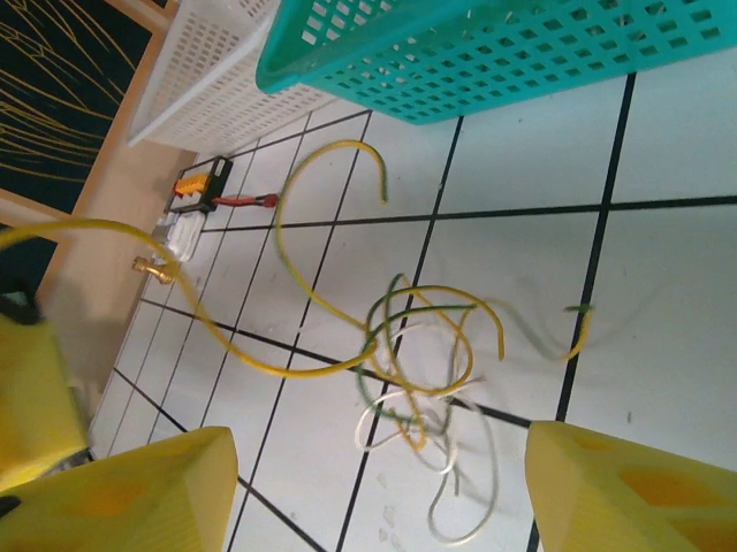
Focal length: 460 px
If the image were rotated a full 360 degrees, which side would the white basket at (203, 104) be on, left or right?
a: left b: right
a
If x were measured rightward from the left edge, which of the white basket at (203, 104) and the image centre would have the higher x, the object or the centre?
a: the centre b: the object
a
